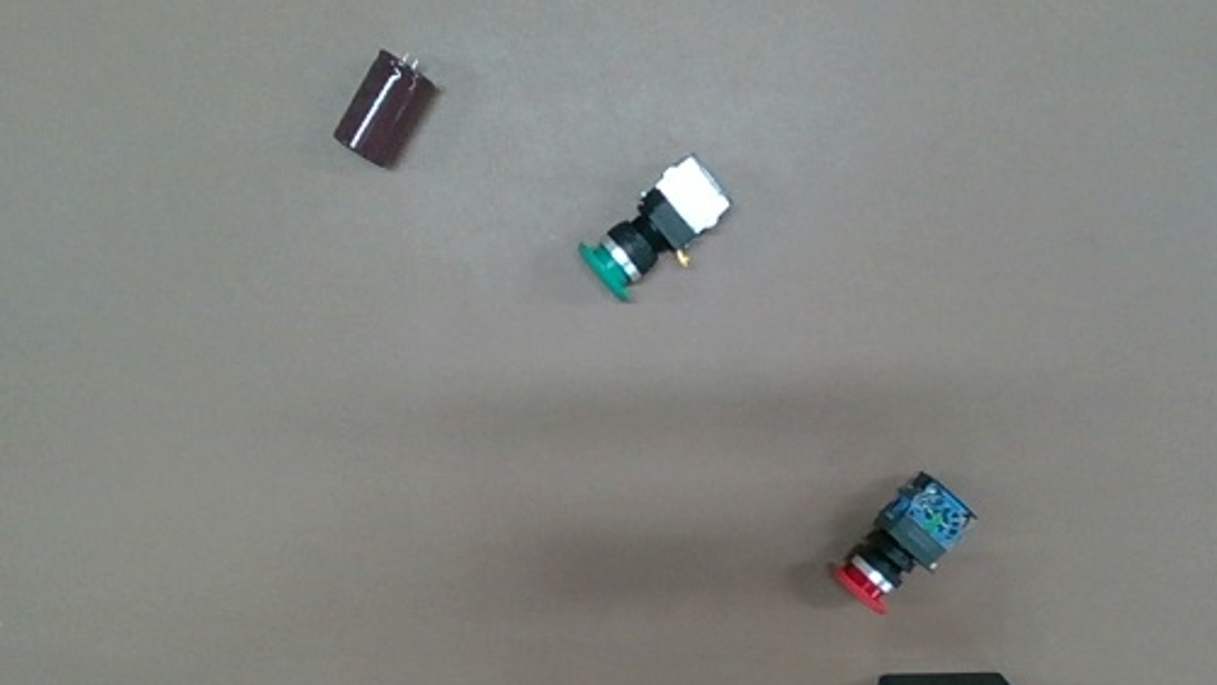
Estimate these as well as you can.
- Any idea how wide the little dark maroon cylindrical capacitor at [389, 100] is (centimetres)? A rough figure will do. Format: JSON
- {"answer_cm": 3}
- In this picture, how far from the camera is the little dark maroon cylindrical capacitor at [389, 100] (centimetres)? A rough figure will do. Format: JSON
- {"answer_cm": 47}
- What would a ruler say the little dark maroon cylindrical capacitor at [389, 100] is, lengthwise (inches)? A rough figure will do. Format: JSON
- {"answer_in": 2}
